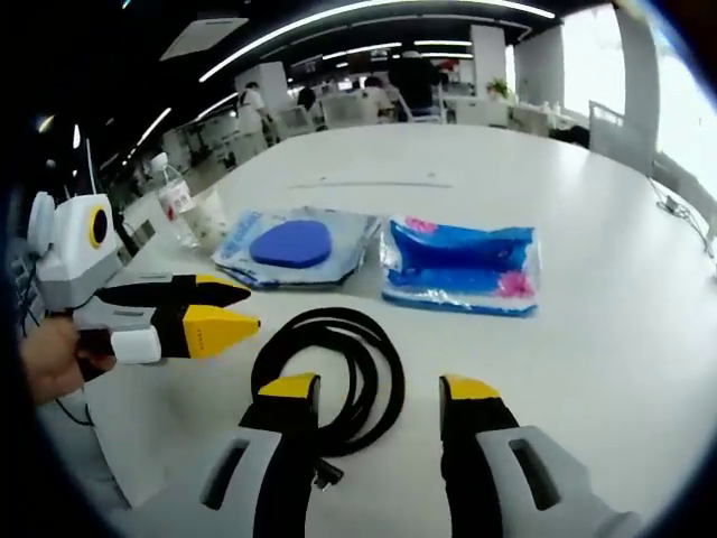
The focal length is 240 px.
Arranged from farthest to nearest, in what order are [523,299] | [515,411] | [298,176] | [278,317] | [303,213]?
[298,176]
[303,213]
[278,317]
[523,299]
[515,411]

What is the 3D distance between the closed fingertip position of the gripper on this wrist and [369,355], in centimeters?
3.1

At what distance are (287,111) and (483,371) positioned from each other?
10.748ft

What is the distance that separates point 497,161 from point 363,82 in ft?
9.486

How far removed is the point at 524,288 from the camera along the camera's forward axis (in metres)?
0.170

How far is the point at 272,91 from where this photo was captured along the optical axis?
3.659m

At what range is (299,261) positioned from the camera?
23.0 cm

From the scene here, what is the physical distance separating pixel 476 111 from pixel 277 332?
304.1 cm

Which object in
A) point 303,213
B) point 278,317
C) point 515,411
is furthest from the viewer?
point 303,213

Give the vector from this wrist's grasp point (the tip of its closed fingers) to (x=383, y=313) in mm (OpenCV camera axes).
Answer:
(-3, -23, 58)

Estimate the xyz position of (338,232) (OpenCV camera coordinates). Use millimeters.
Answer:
(-37, -44, 256)

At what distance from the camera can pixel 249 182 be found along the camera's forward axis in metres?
0.518

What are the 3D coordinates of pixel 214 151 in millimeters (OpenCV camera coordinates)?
(-3431, -2621, 3792)

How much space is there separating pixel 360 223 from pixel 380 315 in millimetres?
117

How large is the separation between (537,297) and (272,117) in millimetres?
3694

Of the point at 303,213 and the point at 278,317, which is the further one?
the point at 303,213

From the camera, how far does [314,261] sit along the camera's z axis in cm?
23.0

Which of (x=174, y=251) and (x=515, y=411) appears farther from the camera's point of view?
(x=174, y=251)

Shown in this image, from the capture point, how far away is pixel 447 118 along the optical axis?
231.8 centimetres

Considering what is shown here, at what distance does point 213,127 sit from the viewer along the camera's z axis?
3614 millimetres

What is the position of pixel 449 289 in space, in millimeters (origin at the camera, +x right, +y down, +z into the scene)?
(62, 14, 184)

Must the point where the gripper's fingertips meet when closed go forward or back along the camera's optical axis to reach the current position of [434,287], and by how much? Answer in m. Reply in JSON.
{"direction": "forward", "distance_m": 0.060}

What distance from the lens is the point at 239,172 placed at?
649mm

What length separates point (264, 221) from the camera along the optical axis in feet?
0.988

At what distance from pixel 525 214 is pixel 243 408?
36.6 cm

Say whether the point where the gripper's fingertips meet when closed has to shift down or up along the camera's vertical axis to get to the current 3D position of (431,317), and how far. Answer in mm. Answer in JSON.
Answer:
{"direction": "up", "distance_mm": 21}

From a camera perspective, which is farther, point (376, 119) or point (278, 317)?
point (376, 119)
